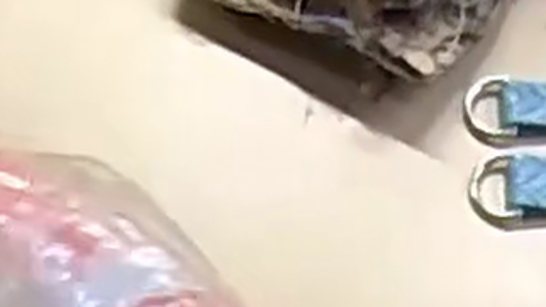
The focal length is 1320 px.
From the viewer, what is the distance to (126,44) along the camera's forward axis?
477 millimetres

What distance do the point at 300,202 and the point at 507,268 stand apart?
0.230 ft

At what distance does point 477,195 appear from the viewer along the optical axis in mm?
423

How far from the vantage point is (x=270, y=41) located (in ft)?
1.512

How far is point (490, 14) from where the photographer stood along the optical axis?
1.503ft

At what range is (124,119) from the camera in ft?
1.495

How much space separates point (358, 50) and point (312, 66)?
0.018m

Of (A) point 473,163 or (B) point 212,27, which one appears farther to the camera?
(B) point 212,27

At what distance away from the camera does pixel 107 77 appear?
46.9 centimetres

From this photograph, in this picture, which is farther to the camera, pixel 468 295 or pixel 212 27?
pixel 212 27

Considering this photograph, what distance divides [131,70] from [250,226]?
80 millimetres

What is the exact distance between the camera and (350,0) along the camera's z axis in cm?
45.1

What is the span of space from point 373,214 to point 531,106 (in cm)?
6.7

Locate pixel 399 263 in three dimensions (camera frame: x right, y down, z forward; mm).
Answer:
(39, 34, 413)

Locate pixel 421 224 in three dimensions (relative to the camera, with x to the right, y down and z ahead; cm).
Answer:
(4.7, 2.3, 42.1)

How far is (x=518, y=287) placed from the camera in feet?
1.337

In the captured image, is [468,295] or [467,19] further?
[467,19]

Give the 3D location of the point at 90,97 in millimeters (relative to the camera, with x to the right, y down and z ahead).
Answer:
(-63, -19, 462)

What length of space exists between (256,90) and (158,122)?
0.116ft

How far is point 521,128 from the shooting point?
1.438 feet

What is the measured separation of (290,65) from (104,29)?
0.073 metres
